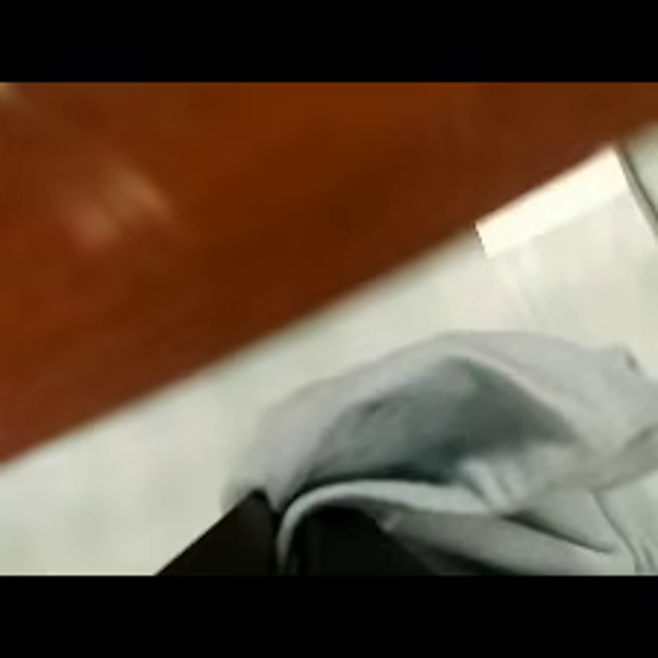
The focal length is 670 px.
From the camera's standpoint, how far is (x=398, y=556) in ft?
0.457

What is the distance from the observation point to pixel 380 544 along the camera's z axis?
5.76 inches
